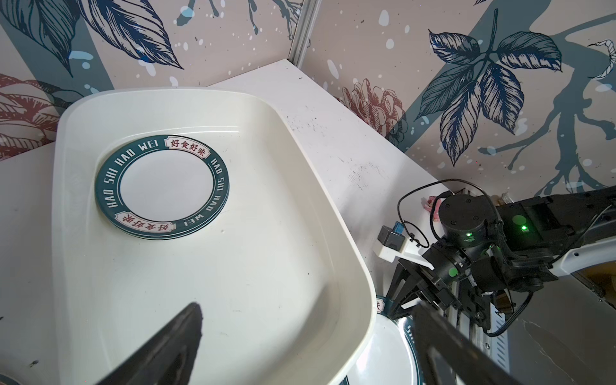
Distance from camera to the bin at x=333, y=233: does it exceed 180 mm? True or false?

True

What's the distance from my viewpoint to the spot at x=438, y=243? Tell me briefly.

Roughly 374 mm.

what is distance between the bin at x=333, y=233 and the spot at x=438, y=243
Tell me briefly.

Roughly 184 mm in a straight line.

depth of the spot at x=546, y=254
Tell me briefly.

Approximately 295 mm.

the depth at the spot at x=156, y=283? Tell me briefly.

Roughly 295 mm from the viewpoint.

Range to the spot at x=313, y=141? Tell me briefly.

Maybe 576 mm.

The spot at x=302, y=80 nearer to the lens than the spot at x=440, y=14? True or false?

False

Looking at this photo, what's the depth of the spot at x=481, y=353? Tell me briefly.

67 mm.

